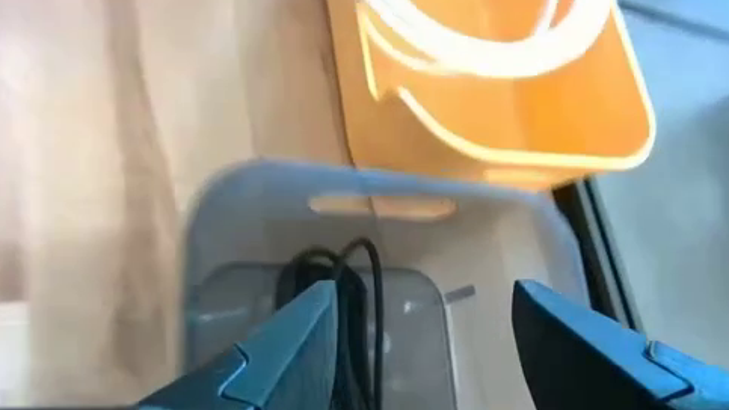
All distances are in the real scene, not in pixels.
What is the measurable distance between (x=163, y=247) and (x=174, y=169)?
0.035 meters

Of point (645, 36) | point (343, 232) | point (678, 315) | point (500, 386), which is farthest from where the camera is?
point (645, 36)

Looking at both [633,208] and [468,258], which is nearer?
[468,258]

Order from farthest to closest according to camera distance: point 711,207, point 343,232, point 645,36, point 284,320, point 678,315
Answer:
1. point 645,36
2. point 711,207
3. point 678,315
4. point 343,232
5. point 284,320

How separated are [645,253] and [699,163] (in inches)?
25.06

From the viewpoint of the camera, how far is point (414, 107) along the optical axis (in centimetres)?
18.1

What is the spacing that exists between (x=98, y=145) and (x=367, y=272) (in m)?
0.125

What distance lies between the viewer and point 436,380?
0.760 feet

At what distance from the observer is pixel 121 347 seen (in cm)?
18.4

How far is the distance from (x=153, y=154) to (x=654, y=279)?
1.755 m

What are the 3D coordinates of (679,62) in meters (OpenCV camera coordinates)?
(1.428, -0.645, 2.160)

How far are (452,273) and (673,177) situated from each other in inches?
77.29

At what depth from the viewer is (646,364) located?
67 mm

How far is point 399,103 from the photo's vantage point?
0.186 metres

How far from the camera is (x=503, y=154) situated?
0.187m

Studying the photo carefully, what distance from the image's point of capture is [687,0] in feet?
7.744

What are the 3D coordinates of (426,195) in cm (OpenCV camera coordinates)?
(2.3, -0.3, 17.7)

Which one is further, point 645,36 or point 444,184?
point 645,36

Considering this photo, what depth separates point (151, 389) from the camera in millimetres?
182

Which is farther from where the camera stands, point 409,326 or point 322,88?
point 322,88

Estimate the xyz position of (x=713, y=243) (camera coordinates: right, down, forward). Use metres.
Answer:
(1.336, 0.147, 1.793)

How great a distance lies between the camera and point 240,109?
24.0 centimetres

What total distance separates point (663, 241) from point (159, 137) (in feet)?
6.099
